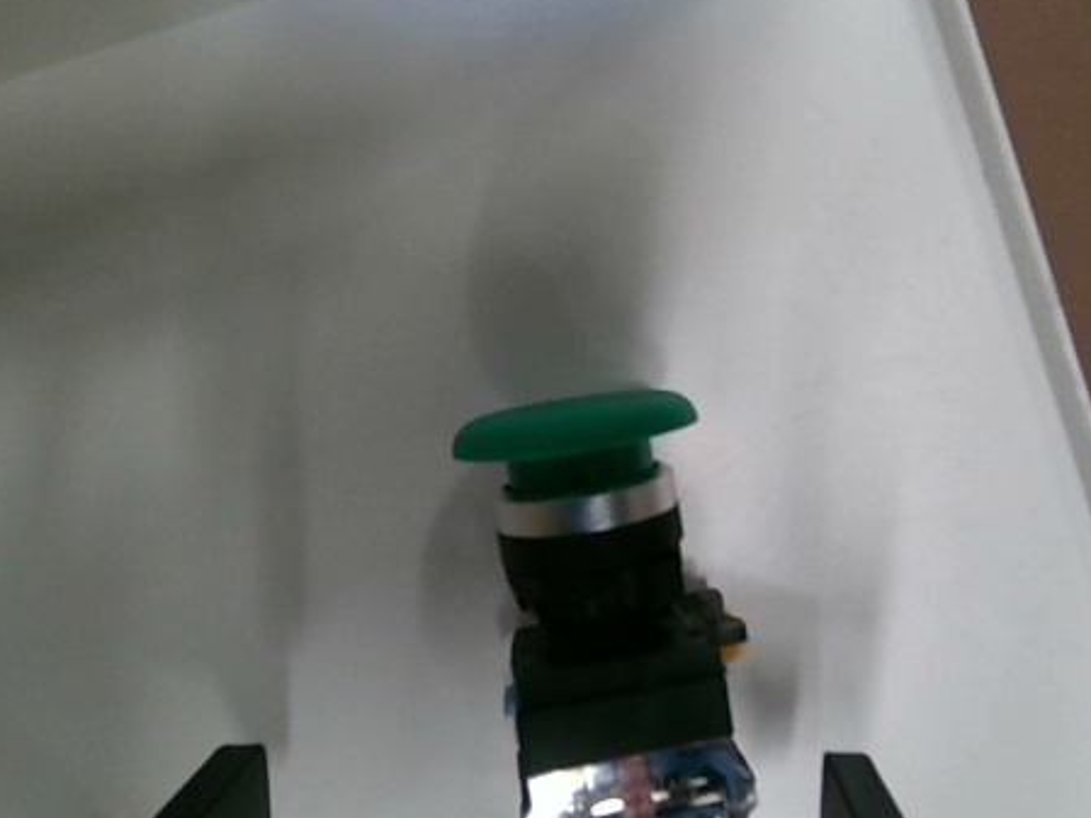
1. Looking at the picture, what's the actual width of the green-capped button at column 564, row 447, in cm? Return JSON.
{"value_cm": 1.5}
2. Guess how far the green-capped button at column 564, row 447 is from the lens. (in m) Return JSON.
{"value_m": 0.144}
